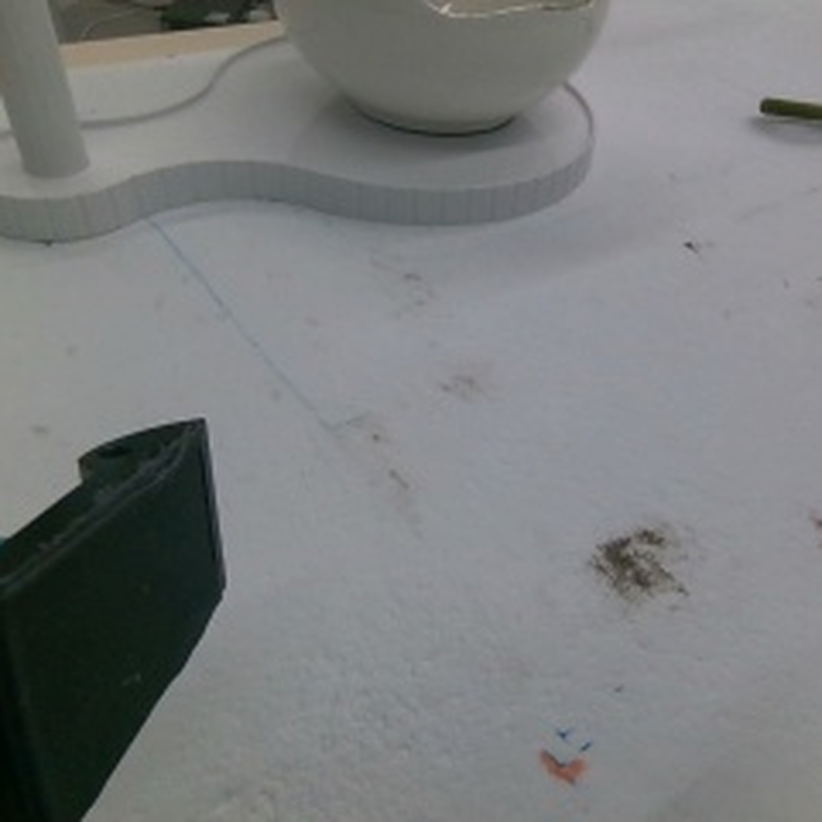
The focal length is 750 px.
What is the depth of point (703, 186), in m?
0.336
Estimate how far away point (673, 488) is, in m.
0.205
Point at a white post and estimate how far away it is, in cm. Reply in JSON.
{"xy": [56, 138], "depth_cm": 24.5}
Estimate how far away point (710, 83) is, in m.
0.431
